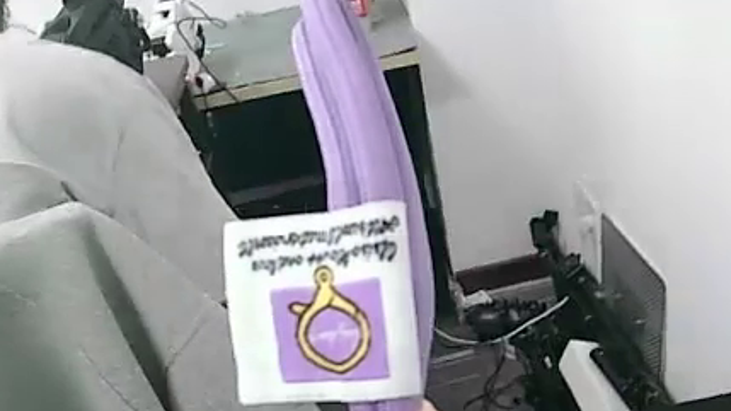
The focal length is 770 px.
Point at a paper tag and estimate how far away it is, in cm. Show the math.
Pixel: (326, 312)
Edge pixels: (312, 213), (330, 400)
Size in the image = √((330 - 312)² + (400 - 213)²) = 188 px
True size ≈ 3.1 cm
Depth = focal length · true size / size in the image = 770 · 3.1 / 188 = 12.7 cm
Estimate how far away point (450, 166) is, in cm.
172.7
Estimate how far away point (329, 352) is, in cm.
12.6
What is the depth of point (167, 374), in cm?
62.1
